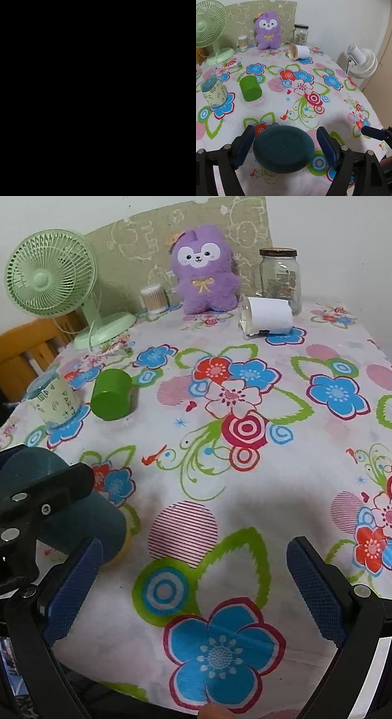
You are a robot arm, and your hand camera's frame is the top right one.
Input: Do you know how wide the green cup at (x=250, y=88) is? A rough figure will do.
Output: 5cm.
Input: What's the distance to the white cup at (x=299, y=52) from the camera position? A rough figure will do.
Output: 36cm.
